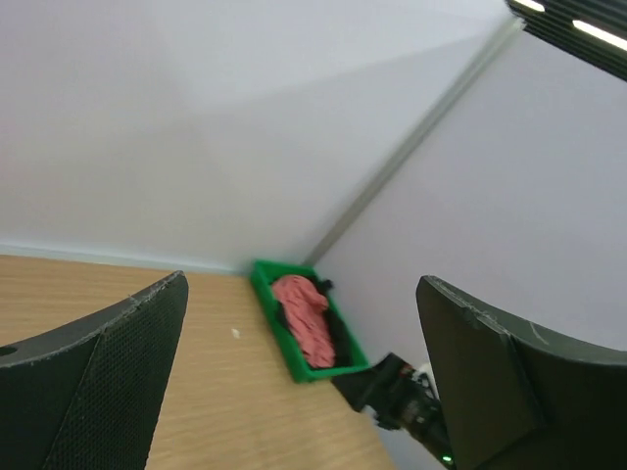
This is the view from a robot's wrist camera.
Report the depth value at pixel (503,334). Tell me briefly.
The camera is separated from pixel (503,334) by 8.7 centimetres.
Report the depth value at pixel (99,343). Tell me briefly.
The camera is separated from pixel (99,343) by 8.5 centimetres.
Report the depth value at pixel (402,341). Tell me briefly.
The camera is separated from pixel (402,341) by 100.9 centimetres.
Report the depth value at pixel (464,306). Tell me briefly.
The camera is separated from pixel (464,306) by 10.8 centimetres.
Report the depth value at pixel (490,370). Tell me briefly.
The camera is separated from pixel (490,370) by 9.2 centimetres.
